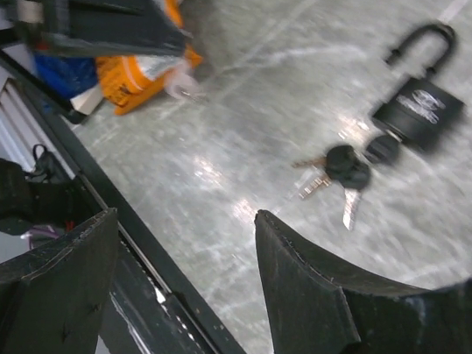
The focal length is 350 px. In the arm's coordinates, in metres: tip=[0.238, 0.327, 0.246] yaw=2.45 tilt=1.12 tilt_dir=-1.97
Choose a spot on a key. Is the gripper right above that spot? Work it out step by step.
Key: at (343, 168)
Going straight down, the gripper lands at: (316, 224)
Error right in the image ≈ 0.031 m
Error up in the image ≈ 0.052 m
Image right, in the arm's axes = (cos(yaw), sin(yaw)) = (cos(2.45), sin(2.45)) = (-0.770, 0.638)
Image up, in the arm's axes = (-sin(yaw), cos(yaw)) = (-0.638, -0.770)
Move = error right · image right + error up · image up = 0.031 · (-0.770, 0.638) + 0.052 · (-0.638, -0.770) = (-0.057, -0.020) m
Goal = tip + move = (0.238, 0.327) + (-0.057, -0.020) = (0.181, 0.307) m
Distance to move = √((-0.057)² + (-0.020)²) = 0.060 m
Lined up (within 0.02 m)? 0.060 ≥ 0.02, so no
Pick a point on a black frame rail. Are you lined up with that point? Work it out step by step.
Black frame rail: at (148, 272)
Going straight down, the gripper lands at: (316, 224)
Error right in the image ≈ -0.216 m
Error up in the image ≈ -0.059 m
Image right, in the arm's axes = (cos(yaw), sin(yaw)) = (cos(2.45), sin(2.45)) = (-0.770, 0.638)
Image up, in the arm's axes = (-sin(yaw), cos(yaw)) = (-0.638, -0.770)
Move = error right · image right + error up · image up = -0.216 · (-0.770, 0.638) + (-0.059) · (-0.638, -0.770) = (0.204, -0.092) m
Goal = tip + move = (0.238, 0.327) + (0.204, -0.092) = (0.442, 0.235) m
Distance to move = √(0.204² + (-0.092)²) = 0.224 m
Lined up (within 0.02 m)? 0.224 ≥ 0.02, so no
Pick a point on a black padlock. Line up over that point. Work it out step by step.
Black padlock: at (418, 106)
Going straight down, the gripper lands at: (316, 224)
Error right in the image ≈ 0.095 m
Error up in the image ≈ 0.097 m
Image right, in the arm's axes = (cos(yaw), sin(yaw)) = (cos(2.45), sin(2.45)) = (-0.770, 0.638)
Image up, in the arm's axes = (-sin(yaw), cos(yaw)) = (-0.638, -0.770)
Move = error right · image right + error up · image up = 0.095 · (-0.770, 0.638) + 0.097 · (-0.638, -0.770) = (-0.135, -0.014) m
Goal = tip + move = (0.238, 0.327) + (-0.135, -0.014) = (0.103, 0.313) m
Distance to move = √((-0.135)² + (-0.014)²) = 0.136 m
Already lined up (within 0.02 m)? 0.136 ≥ 0.02, so no
